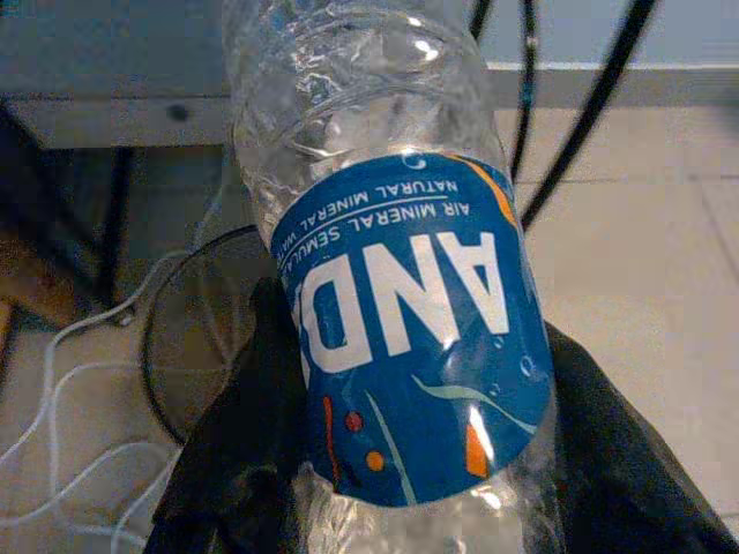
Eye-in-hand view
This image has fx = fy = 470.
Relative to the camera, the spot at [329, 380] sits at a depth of 63 mm.
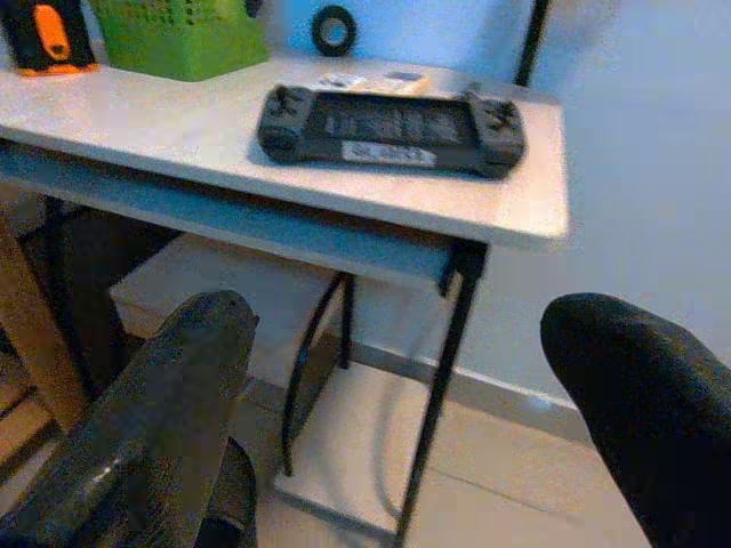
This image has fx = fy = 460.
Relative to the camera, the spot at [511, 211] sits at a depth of 304 mm.
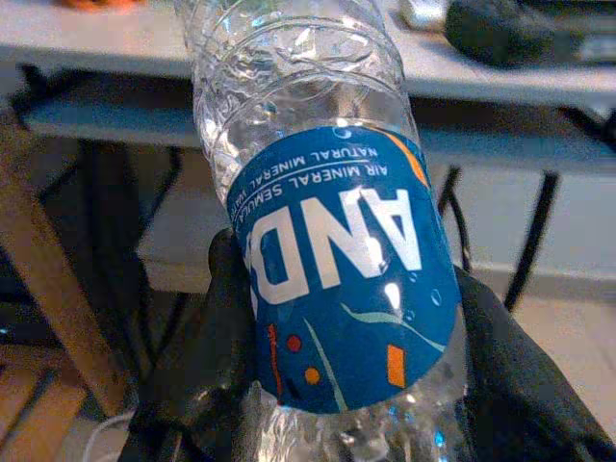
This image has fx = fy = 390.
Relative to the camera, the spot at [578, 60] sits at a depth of 294 mm.
